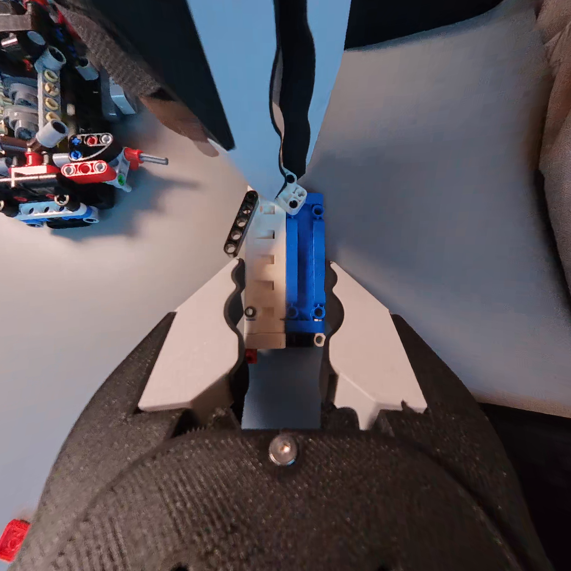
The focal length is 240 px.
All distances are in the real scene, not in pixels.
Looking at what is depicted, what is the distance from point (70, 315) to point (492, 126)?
31.1cm

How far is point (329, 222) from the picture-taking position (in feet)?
0.526

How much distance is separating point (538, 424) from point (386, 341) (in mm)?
139

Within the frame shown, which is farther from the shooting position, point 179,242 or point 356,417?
point 179,242

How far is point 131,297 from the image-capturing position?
149 mm

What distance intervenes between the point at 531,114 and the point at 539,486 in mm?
240

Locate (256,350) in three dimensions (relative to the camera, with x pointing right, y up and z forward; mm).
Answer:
(-16, -37, 135)

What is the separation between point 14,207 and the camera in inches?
5.06

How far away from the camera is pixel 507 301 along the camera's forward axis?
0.521ft

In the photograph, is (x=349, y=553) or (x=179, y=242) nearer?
(x=349, y=553)

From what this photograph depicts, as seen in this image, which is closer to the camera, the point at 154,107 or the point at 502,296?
the point at 154,107

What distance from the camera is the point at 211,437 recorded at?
5.2 centimetres

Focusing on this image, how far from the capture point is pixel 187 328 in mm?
86

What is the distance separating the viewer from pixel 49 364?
142 mm

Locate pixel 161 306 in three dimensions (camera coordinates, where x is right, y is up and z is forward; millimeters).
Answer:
(-77, -13, 149)

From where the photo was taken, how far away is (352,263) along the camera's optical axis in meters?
0.158

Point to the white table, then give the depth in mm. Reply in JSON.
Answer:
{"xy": [92, 293], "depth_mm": 148}

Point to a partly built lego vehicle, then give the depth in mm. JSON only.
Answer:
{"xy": [52, 139], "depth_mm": 121}

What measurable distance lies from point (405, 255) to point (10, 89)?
0.239 m
